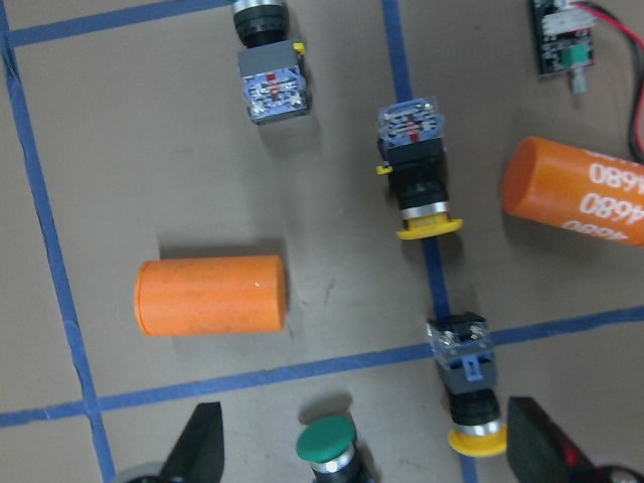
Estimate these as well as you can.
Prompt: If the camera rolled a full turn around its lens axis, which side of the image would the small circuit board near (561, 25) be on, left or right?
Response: right

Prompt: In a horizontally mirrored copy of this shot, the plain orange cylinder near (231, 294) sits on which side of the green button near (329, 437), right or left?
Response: right

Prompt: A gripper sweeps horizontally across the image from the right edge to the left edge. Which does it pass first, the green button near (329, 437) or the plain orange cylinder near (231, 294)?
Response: the green button

